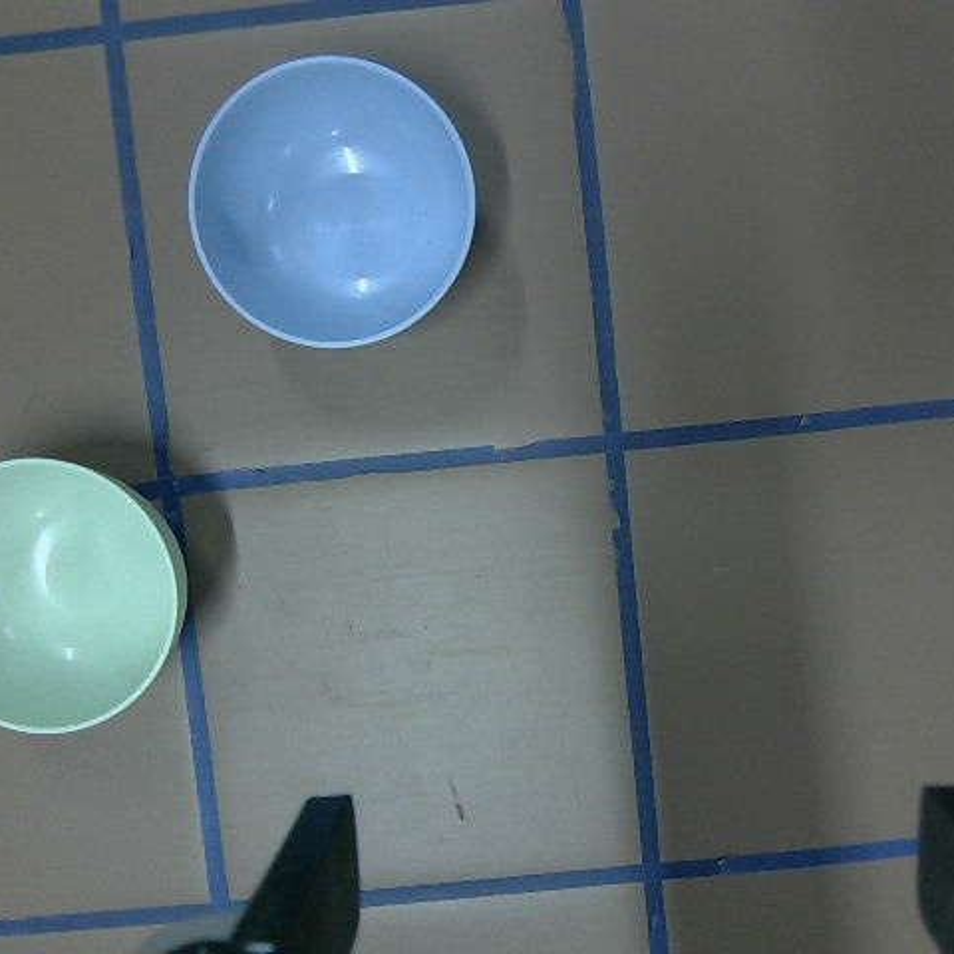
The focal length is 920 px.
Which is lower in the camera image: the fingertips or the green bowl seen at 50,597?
the fingertips
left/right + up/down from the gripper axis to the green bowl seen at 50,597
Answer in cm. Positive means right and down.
-28.9, 4.3
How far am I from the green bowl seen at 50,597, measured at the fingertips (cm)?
44.1
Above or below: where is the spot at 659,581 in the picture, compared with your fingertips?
above
